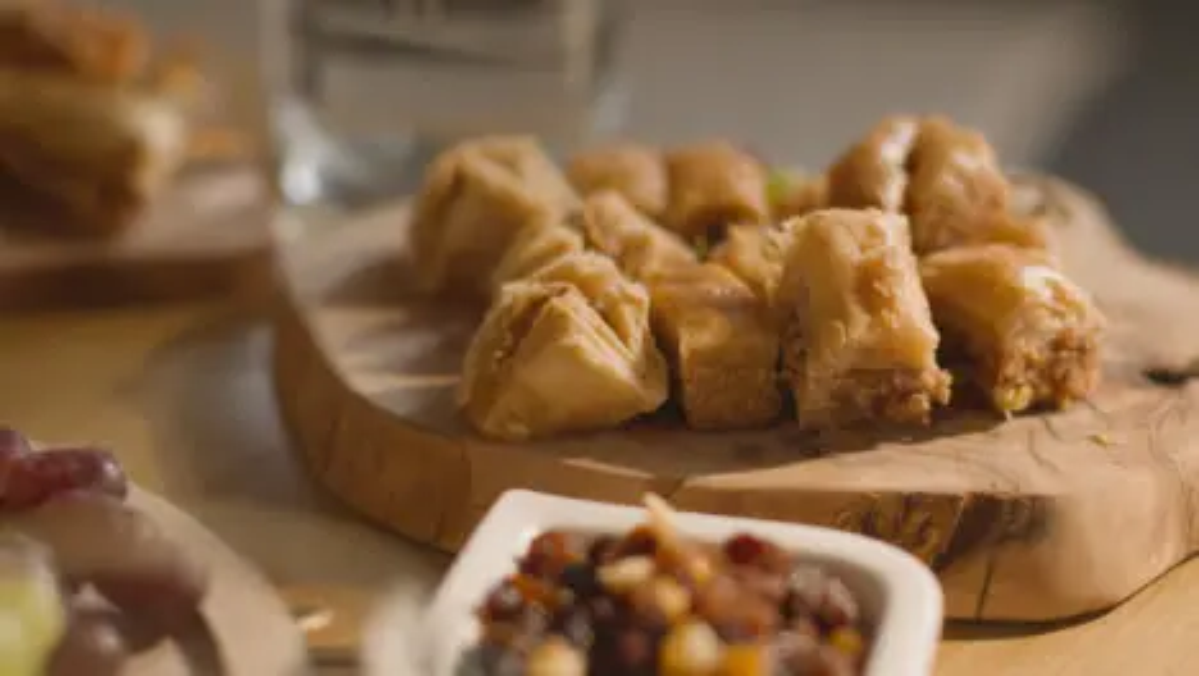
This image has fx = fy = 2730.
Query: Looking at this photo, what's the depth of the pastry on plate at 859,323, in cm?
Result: Roughly 52.9 cm
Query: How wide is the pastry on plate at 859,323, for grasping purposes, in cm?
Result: Roughly 2.9 cm
